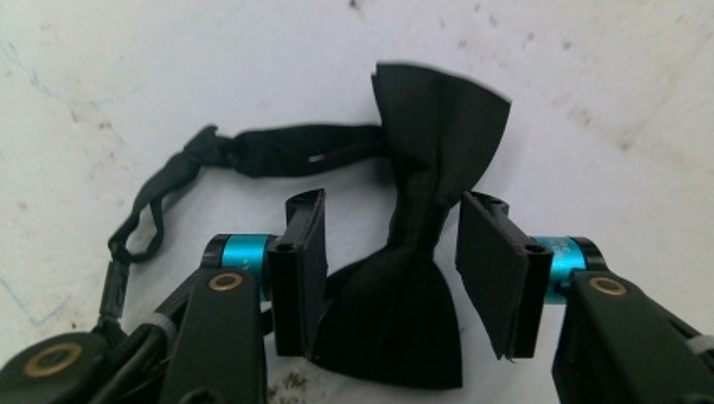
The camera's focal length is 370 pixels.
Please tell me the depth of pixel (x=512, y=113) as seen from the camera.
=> 13.7cm
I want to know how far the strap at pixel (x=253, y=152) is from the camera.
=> 10.9cm
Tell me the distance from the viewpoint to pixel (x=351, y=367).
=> 9.0cm
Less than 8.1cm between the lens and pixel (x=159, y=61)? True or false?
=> false
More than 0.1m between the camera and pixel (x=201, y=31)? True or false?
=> true
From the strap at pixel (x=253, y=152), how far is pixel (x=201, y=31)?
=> 8.7cm
